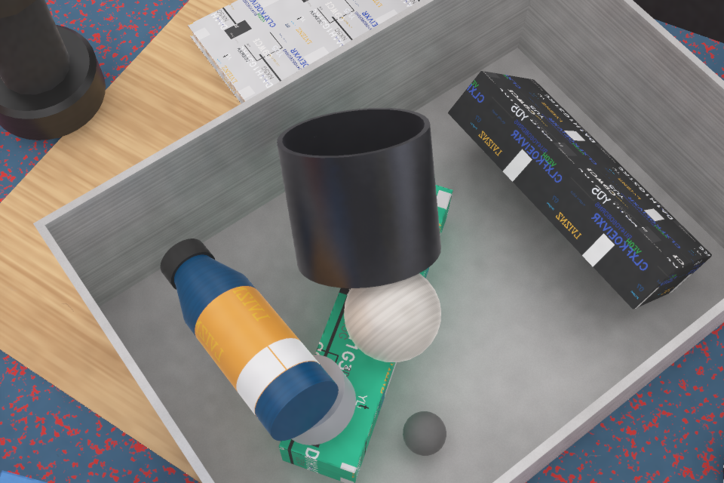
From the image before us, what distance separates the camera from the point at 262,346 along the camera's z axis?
462mm

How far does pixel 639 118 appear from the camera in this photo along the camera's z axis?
23.98 inches

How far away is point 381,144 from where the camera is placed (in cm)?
53.4

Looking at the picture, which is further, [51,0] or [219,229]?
[51,0]

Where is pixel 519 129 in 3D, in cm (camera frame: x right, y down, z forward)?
(10.1, -7.2, 56.0)

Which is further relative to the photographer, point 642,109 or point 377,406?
point 642,109

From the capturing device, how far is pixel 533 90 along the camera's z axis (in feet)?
2.019

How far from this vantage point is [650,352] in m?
0.575

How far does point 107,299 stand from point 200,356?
0.075 meters

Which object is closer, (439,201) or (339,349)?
(339,349)

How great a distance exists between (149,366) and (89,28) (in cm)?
29.1

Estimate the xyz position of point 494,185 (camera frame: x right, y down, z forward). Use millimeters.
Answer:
(95, -40, 629)

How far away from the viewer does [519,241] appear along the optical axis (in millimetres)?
610

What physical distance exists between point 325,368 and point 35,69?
294 mm

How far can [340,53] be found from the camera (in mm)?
534

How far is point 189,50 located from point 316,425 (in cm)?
33.9

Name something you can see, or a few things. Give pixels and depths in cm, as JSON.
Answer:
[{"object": "bottle", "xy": [249, 342], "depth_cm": 46.5}, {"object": "box", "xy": [579, 187], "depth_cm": 54.0}]

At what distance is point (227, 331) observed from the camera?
47.2cm
